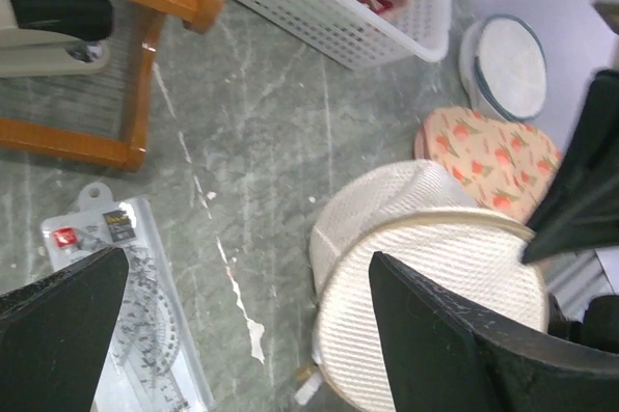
which way to nudge the arm for the laundry bag at (404, 213), left or right right
depth from camera for the laundry bag at (404, 213)
(Unit: mm) No need to be exact. 280 millimetres
